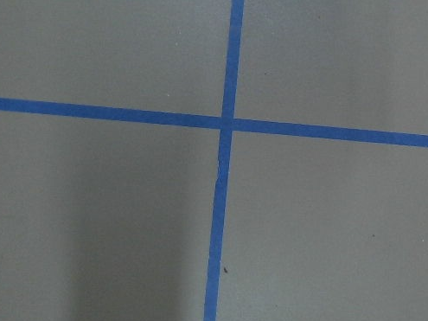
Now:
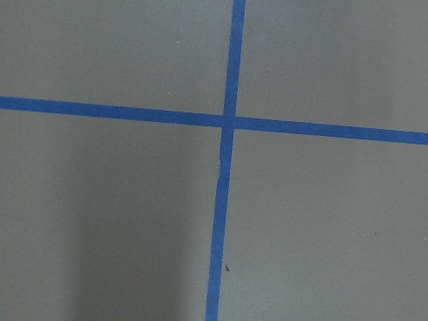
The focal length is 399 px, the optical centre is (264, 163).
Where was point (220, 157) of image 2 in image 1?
[219, 158]
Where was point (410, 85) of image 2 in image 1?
[408, 87]
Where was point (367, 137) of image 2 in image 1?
[365, 138]
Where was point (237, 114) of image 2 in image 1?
[235, 116]
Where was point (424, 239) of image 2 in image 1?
[423, 241]
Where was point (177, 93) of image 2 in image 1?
[176, 94]
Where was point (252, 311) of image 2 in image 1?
[250, 312]
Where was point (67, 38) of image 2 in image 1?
[66, 40]
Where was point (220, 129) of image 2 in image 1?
[218, 131]
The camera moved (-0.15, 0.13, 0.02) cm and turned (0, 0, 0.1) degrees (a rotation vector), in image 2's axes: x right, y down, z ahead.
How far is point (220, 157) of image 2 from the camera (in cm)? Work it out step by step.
In image 1: (219, 158)
Lens distortion: small
Corrected for the turn = (219, 158) rotated by (0, 0, -0.1) degrees = (219, 158)
Parallax in x = 219 - 220 = -1 px, too small to triangulate
Estimated depth: about 32.9 cm
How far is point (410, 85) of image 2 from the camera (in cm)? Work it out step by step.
In image 1: (408, 87)
Lens distortion: small
Corrected for the turn = (408, 87) rotated by (0, 0, -0.1) degrees = (408, 87)
Parallax in x = 408 - 410 = -2 px, too small to triangulate
Estimated depth: about 33.6 cm
